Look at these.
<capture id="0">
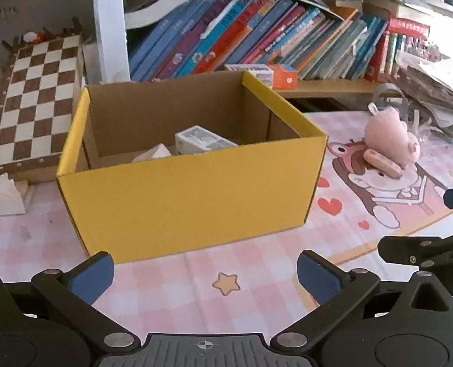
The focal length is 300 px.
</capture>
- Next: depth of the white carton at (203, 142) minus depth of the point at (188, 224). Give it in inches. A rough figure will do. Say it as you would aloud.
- Four inches
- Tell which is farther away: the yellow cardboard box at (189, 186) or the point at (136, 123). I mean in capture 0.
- The point at (136, 123)
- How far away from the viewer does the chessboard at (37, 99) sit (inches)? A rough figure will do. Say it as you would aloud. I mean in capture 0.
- Fifteen inches
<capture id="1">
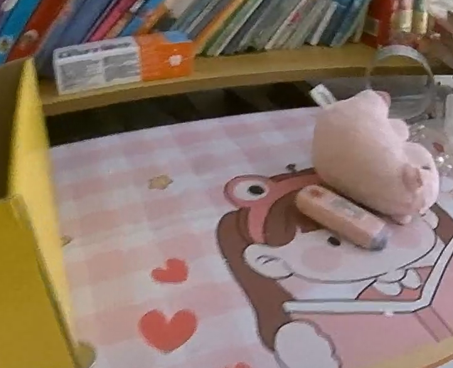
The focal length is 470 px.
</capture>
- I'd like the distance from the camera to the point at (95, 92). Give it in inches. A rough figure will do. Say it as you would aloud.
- Nineteen inches
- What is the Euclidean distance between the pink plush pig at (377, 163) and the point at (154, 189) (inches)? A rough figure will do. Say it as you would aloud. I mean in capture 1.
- Seven inches
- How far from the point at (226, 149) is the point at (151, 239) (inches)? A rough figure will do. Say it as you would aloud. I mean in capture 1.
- Six inches
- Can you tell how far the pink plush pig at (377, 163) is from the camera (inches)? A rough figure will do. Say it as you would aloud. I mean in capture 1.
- Thirteen inches
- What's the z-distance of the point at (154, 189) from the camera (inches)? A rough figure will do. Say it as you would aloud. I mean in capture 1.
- Fifteen inches
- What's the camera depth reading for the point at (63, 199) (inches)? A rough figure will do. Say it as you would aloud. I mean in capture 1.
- Fifteen inches
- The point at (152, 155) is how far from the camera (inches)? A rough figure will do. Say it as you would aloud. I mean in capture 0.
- Thirteen inches
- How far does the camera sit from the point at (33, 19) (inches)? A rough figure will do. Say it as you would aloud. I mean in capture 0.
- Twenty-one inches
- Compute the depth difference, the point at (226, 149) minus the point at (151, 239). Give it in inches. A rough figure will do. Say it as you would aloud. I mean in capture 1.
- Four inches
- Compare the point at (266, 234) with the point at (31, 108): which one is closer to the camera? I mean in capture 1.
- The point at (31, 108)
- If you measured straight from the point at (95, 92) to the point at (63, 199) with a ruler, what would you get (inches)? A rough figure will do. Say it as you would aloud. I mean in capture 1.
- Six inches
